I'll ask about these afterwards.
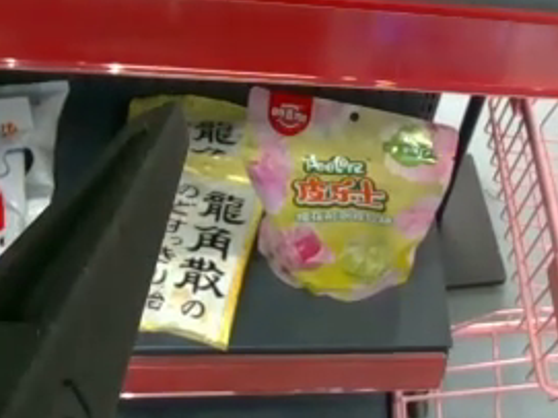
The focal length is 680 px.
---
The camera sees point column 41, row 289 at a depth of 9.0 cm.
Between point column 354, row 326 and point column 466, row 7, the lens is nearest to point column 466, row 7.
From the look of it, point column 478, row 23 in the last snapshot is 27.8 cm from the camera.
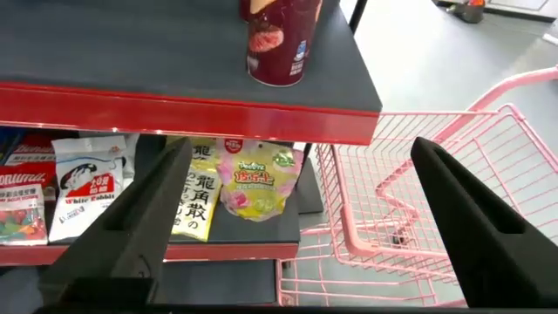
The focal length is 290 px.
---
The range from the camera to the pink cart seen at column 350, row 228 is 45.8 cm.
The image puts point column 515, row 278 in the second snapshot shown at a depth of 6.8 cm.
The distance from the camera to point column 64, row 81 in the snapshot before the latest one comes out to 76.1 cm.
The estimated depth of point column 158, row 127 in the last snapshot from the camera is 28.4 cm.
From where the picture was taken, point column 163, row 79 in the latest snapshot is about 27.9 cm away.
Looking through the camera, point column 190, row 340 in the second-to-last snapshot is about 63.2 cm away.
